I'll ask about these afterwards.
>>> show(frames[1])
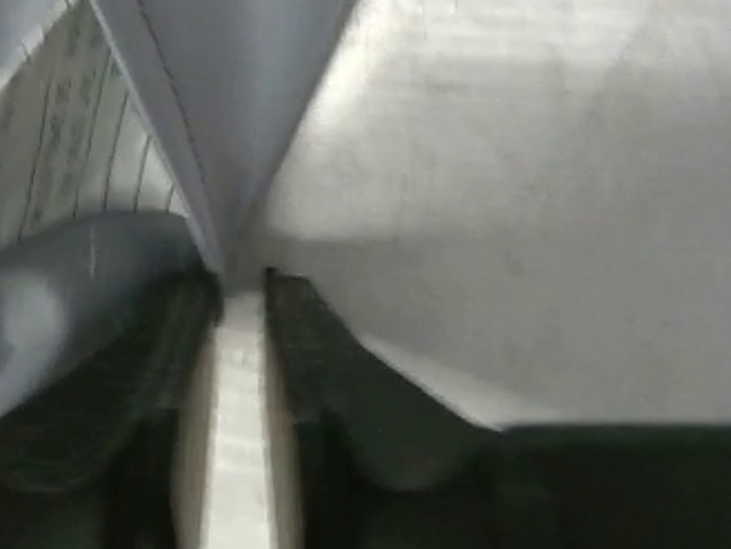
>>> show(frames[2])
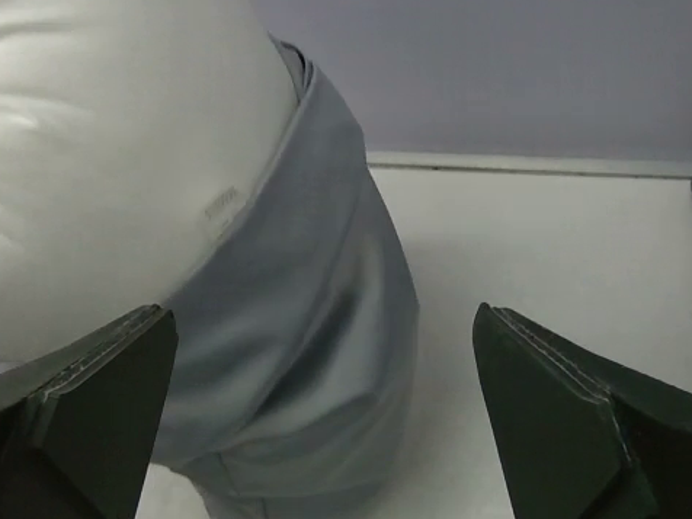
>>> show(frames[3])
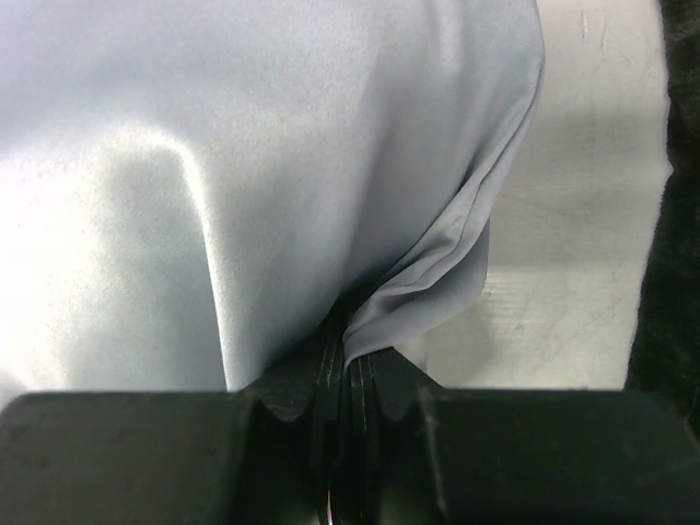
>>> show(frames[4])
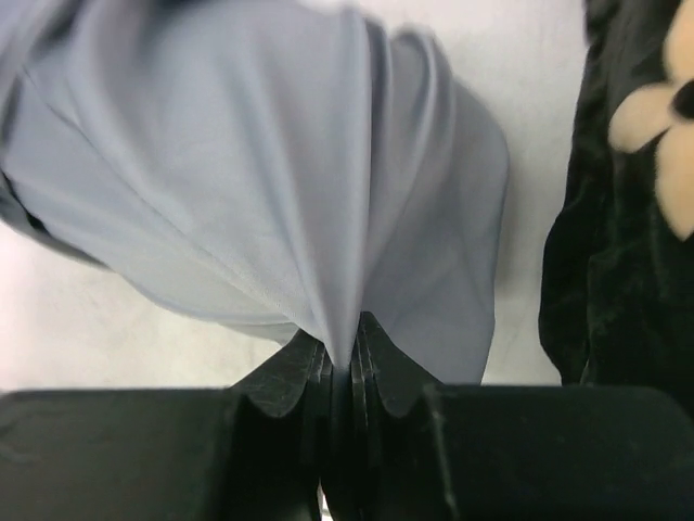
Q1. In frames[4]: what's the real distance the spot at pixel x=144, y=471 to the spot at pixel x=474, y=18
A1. 483 millimeters

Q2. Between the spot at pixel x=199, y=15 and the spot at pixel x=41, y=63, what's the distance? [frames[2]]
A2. 89 millimeters

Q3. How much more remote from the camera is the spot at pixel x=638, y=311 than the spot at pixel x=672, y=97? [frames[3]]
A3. 36 millimeters

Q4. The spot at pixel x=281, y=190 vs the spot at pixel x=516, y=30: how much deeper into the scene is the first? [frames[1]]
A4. 24 millimeters

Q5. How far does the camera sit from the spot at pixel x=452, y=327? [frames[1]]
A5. 147 millimeters

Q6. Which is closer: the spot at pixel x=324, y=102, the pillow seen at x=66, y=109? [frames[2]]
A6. The pillow seen at x=66, y=109

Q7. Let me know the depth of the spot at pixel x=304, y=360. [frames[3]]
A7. 96 millimeters

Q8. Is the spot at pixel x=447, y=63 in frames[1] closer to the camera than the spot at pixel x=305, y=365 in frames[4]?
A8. No

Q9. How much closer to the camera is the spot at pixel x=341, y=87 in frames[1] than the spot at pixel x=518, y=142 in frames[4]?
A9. 259 millimeters

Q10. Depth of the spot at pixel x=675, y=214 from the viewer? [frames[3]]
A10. 230 millimeters

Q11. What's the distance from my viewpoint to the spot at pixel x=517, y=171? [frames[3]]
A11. 261 millimeters

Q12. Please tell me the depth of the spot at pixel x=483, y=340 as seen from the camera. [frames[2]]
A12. 145 millimeters

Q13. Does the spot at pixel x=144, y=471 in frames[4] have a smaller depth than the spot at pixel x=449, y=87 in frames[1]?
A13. Yes

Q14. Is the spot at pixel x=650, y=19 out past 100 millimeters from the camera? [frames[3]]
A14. Yes

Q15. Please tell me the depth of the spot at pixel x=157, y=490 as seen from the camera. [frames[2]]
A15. 669 millimeters

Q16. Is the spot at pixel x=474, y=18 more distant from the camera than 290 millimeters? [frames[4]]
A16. Yes

